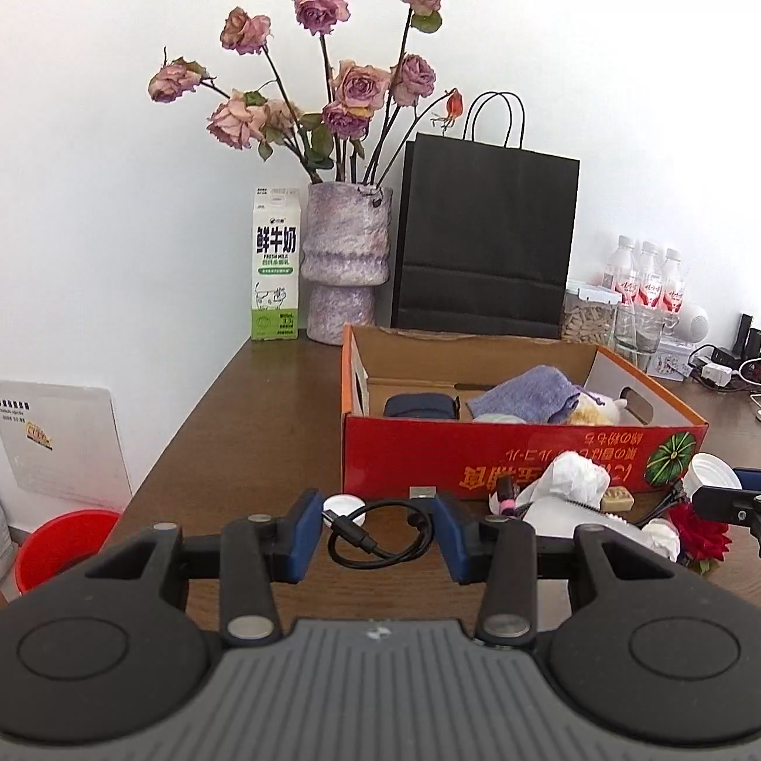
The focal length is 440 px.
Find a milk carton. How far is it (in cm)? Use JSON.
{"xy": [276, 264], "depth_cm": 61.7}
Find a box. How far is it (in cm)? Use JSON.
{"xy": [501, 454], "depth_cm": 30.5}
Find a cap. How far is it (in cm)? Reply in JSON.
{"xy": [712, 472], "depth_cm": 19.7}
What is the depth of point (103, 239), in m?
0.672
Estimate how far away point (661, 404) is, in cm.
38.8
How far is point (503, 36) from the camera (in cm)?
54.7
